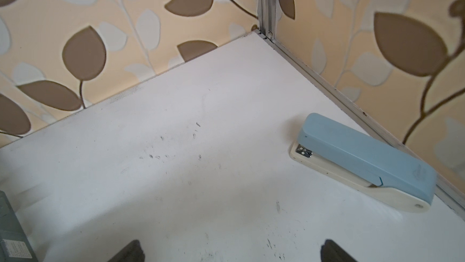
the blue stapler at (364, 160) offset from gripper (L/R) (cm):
right 14.5
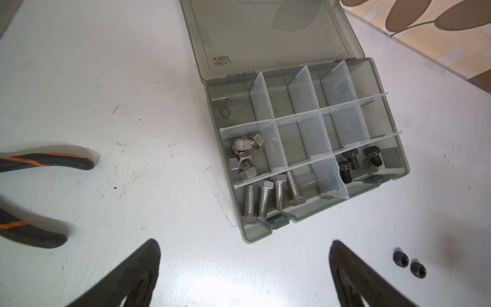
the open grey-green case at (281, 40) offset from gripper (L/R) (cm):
right 6.5
